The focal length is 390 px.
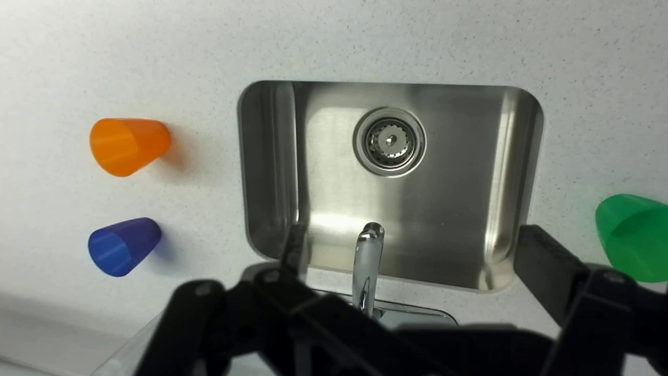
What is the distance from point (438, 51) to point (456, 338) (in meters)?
0.406

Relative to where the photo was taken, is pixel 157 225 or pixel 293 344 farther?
pixel 157 225

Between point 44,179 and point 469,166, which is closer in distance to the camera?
point 469,166

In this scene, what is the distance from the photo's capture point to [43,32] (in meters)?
0.576

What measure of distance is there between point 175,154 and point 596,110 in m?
0.542

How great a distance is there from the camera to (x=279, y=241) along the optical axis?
0.669 meters

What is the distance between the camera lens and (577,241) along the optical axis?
46.0 centimetres

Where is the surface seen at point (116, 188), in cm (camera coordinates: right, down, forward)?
(-35.1, 0.0, 63.0)

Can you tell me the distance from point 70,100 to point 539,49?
2.139 feet

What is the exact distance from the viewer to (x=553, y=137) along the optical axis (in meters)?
0.434

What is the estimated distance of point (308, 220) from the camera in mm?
716

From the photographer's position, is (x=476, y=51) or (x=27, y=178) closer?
(x=476, y=51)

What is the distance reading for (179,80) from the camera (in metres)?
0.540

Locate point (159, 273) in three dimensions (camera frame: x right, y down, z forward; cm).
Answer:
(-29.6, 14.5, 66.2)

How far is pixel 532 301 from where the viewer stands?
1.657 feet

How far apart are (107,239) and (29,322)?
419 mm

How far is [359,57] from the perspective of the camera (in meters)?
0.465

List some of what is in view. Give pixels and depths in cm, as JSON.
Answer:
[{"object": "tap nozzle", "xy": [367, 262], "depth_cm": 38.3}, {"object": "blue tumbler", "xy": [125, 245], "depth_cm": 55.6}, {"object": "orange tumbler", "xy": [126, 144], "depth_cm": 50.4}, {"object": "sink", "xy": [466, 171], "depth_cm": 61.7}, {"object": "green tumbler", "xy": [638, 239], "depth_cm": 40.0}]
